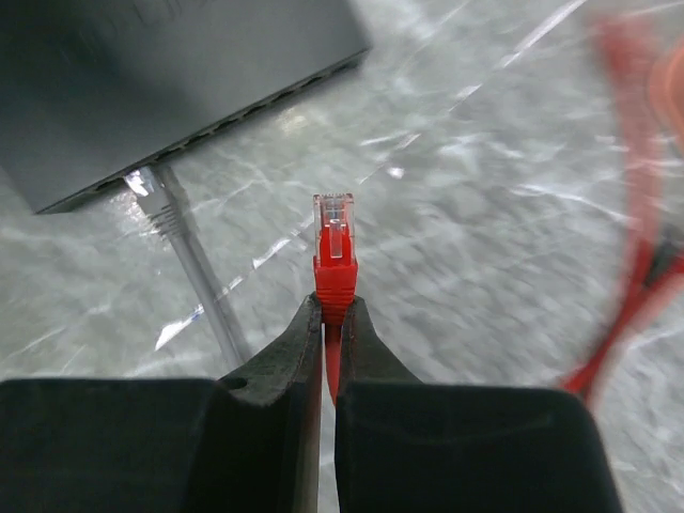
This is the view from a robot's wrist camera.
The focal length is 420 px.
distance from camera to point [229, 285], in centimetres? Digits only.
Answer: 21.1
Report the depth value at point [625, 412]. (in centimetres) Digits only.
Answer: 26.1
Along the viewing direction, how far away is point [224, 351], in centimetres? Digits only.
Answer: 21.4
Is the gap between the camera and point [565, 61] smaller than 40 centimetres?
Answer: yes
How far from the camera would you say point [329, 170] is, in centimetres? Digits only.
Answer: 21.1
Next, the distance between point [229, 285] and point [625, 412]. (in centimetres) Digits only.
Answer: 25.2
